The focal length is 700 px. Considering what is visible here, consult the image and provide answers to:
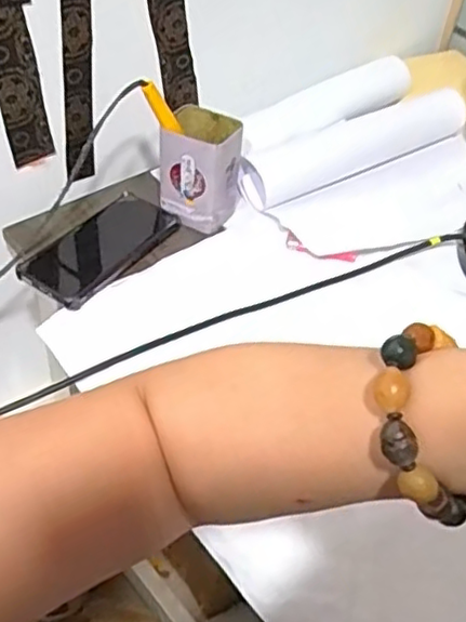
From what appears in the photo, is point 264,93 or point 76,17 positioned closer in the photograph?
point 76,17

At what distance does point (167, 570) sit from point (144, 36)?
2.940ft

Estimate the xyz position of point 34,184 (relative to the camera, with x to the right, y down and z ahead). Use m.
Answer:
(-0.211, -0.134, 0.735)

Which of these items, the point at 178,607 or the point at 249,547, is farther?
the point at 178,607

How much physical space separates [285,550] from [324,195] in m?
0.429

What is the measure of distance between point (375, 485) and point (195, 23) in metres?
0.622

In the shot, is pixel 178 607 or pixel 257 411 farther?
pixel 178 607

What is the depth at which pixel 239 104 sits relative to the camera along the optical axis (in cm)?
89.5

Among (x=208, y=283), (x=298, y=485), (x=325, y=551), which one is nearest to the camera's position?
(x=298, y=485)

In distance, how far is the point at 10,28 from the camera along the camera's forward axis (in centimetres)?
62.6

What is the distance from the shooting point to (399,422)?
0.829ft

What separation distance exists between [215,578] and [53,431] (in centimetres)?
89.1

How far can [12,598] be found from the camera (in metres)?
0.275

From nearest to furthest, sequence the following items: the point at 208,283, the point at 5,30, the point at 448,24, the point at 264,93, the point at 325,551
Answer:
the point at 325,551
the point at 5,30
the point at 208,283
the point at 264,93
the point at 448,24

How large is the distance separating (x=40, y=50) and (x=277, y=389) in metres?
0.498

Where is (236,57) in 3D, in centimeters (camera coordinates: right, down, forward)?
(0.4, -31.6, 85.0)

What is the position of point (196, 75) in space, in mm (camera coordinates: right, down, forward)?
(-43, -274, 794)

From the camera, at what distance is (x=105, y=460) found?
0.305m

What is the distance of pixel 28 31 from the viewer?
637mm

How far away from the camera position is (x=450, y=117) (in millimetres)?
872

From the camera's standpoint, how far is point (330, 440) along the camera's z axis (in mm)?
278

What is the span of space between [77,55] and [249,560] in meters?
0.493

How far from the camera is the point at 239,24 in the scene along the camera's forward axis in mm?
822
